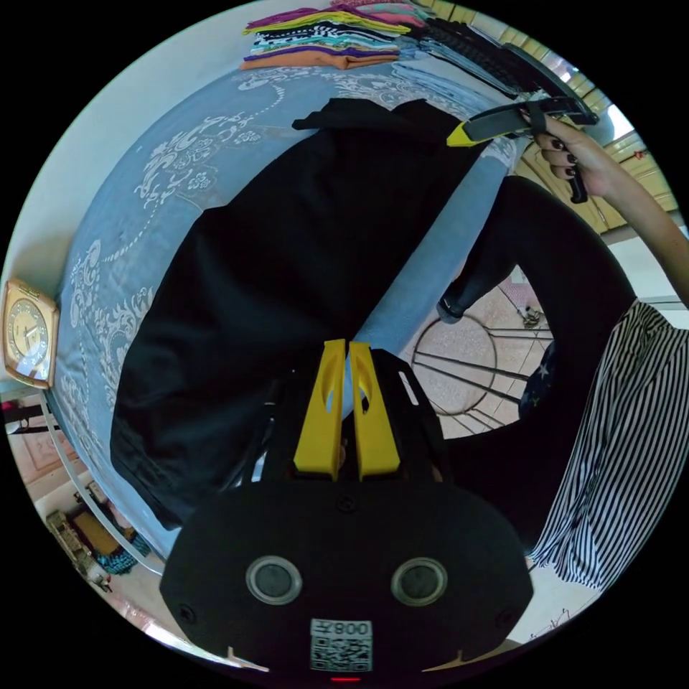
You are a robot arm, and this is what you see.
how far apart the surface at 229,285 and the surface at 476,225

approximately 64.3 centimeters

At what distance from the camera does the surface at 527,347 appear?

approximately 152.3 centimeters

What distance separates the surface at 301,268 from the camera?

approximately 38.4 centimeters

